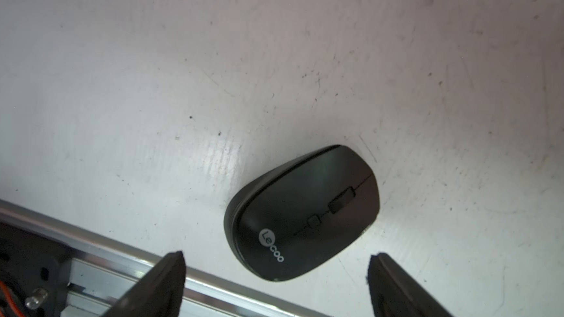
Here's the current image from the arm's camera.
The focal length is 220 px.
Reading the scene left to right like a line of text, which comes first, the black Lecoo mouse seen at (304, 215) or the aluminium rail seen at (216, 288)? Answer in JSON.
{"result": "the aluminium rail"}
Sweeping upward from the bottom border of the picture, would the aluminium rail seen at (216, 288) be reached before the black Lecoo mouse seen at (304, 215)? Answer in JSON.
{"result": "yes"}
If a detector's box for the aluminium rail seen at (216, 288) landed squarely on the black Lecoo mouse seen at (304, 215), is the box displaced to the left or right of where it belongs? Answer in JSON.
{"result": "right"}
